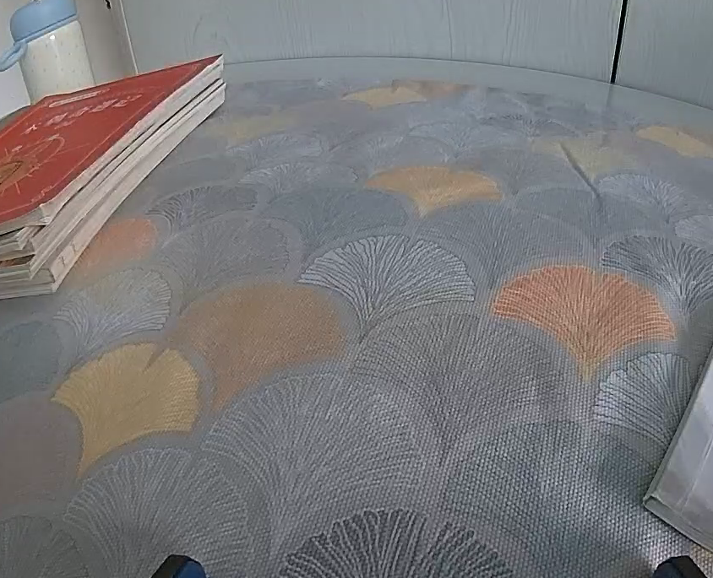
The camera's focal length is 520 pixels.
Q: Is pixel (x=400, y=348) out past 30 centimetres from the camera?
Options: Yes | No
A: No
